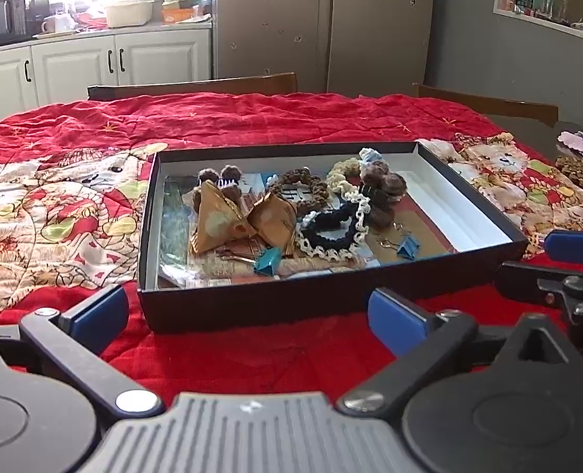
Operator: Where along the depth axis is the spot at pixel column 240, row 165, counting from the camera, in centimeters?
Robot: Approx. 41.9 centimeters.
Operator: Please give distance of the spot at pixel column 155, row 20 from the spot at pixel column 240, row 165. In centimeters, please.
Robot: Approx. 162.9 centimeters.
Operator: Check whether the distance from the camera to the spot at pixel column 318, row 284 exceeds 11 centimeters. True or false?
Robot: True.
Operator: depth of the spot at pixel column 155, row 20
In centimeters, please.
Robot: Approx. 159.3 centimeters.
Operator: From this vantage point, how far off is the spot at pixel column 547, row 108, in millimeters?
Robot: Approx. 865 millimeters.
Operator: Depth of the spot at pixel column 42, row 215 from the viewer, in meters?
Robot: Approx. 0.342 meters.
